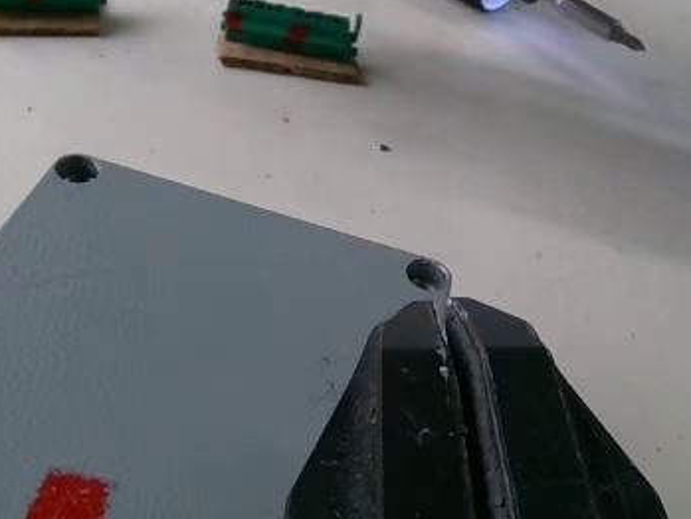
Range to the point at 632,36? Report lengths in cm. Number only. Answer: 31.5
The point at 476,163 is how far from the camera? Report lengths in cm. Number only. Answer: 25.8
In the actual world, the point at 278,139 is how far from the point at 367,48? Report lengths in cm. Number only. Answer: 6.8
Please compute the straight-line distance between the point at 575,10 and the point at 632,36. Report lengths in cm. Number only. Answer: 2.6
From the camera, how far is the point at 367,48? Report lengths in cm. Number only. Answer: 29.3
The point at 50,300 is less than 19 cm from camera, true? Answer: yep
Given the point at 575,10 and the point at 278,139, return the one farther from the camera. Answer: point at 575,10
